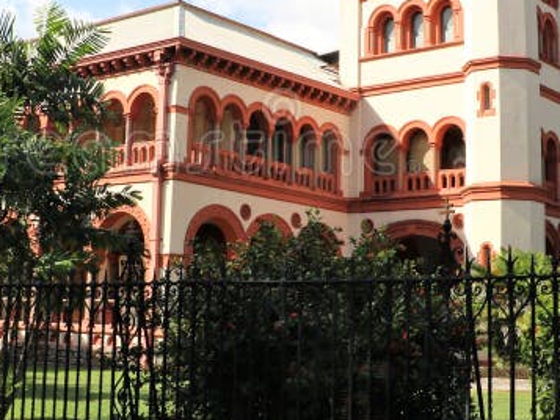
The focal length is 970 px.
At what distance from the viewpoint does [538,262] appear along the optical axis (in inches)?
848

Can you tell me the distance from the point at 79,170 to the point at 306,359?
6.15 metres

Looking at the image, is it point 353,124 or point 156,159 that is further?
point 353,124

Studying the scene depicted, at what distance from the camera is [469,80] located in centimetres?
2668

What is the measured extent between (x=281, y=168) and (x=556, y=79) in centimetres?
873

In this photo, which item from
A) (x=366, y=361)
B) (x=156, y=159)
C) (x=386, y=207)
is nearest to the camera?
(x=366, y=361)

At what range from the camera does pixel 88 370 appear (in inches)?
269

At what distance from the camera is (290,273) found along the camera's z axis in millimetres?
6870

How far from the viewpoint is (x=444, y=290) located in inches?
248

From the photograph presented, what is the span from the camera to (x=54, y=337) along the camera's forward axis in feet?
24.9

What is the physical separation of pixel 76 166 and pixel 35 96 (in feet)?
4.10

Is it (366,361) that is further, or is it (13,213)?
(13,213)

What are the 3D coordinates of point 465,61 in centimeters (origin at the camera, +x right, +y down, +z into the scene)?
(504, -407, 2687)

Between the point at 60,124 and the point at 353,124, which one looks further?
the point at 353,124

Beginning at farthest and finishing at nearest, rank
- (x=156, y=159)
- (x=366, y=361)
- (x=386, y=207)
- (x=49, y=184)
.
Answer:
(x=386, y=207) → (x=156, y=159) → (x=49, y=184) → (x=366, y=361)

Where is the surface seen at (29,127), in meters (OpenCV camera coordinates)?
(-3.41, -1.11, 12.87)

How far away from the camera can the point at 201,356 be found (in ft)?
23.2

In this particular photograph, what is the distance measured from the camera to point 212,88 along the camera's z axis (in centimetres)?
2425

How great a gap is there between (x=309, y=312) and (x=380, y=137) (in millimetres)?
22203

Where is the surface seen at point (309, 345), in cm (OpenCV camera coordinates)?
(19, 90, 665)

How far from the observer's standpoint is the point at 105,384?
12307 mm

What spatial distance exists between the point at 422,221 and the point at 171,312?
68.1 ft

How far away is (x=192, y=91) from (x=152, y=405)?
17216 millimetres
